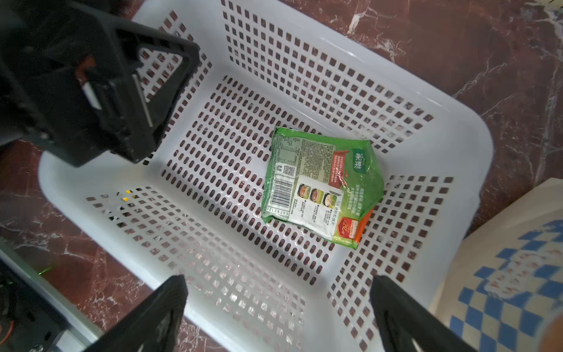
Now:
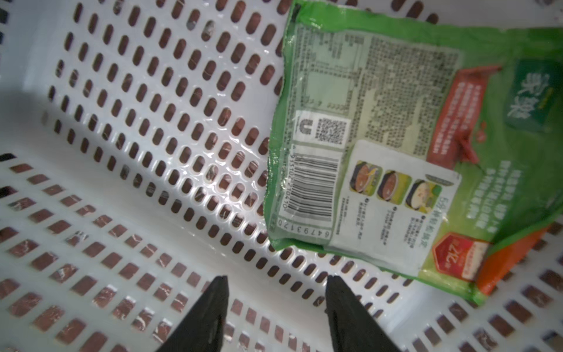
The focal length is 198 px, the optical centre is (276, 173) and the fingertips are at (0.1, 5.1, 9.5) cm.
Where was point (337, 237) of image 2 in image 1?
[292, 215]
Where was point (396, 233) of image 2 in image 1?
[319, 217]
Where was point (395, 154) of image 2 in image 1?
[315, 181]
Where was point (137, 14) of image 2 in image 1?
[211, 134]
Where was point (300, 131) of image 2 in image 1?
[277, 170]
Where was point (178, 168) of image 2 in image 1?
[220, 192]
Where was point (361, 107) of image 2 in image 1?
[300, 162]
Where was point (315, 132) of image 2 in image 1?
[283, 170]
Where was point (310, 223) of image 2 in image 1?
[280, 208]
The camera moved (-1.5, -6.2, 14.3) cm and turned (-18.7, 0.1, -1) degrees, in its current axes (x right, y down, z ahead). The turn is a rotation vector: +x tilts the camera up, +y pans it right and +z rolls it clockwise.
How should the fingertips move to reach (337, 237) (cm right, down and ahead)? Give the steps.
In image 1: (292, 215)
Lens distortion: small
With the camera's turn undone = (292, 215) rotated by (18.7, -0.1, 1) degrees = (291, 150)
Parallax in y = 150 - 237 = -87 px
Pixels from centre = 150 - 173 = -23 px
Depth = (focal length * move down - pixels from centre * move ahead) / parallax = (198 * (-6.2) - (-23) * 14.3) / (-87) = (-1227.6 - (-328.9)) / (-87) = -898.7 / (-87) = 10.3 cm
Right of the camera: about 3.2 cm
Down from the camera: about 3.2 cm
From the fingertips = (right, down, depth) - fingertips = (3.2, 3.2, 10.3) - (0.1, 5.1, 9.5) = (3.1, -1.9, 0.8) cm
Would closing now pinch that exact spot? no
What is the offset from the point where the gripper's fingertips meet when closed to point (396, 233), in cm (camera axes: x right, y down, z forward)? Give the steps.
In image 1: (319, 217)
Lens distortion: small
With the camera's turn undone = (319, 217) rotated by (18.7, -0.1, 1) degrees = (318, 152)
Parallax in y = 152 - 233 = -81 px
Pixels from centre = 152 - 173 = -21 px
Depth = (focal length * move down - pixels from centre * move ahead) / parallax = (198 * (-6.2) - (-21) * 14.3) / (-81) = (-1227.6 - (-300.3)) / (-81) = -927.3 / (-81) = 11.4 cm
Right of the camera: about 6.9 cm
Down from the camera: about 3.3 cm
From the fingertips = (right, down, depth) - fingertips = (6.9, 3.3, 11.4) - (0.1, 5.1, 9.5) = (6.8, -1.8, 1.9) cm
Would closing now pinch that exact spot? no
